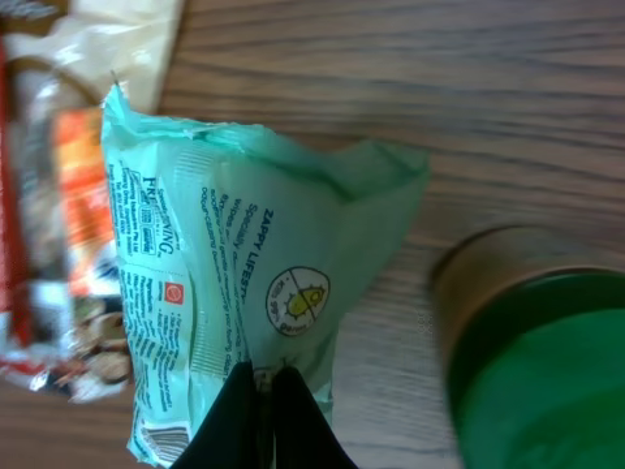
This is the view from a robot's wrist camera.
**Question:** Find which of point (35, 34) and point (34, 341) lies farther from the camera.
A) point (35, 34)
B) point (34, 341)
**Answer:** B) point (34, 341)

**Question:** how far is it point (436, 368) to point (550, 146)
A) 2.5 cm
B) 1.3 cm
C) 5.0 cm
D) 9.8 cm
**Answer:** D) 9.8 cm

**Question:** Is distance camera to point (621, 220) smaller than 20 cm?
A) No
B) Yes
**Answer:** B) Yes

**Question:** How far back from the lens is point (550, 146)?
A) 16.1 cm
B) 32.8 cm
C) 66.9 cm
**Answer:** A) 16.1 cm

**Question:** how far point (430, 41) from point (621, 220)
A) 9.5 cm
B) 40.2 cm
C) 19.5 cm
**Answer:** A) 9.5 cm

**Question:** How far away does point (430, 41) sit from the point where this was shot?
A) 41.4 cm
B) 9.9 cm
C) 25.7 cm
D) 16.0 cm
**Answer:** D) 16.0 cm

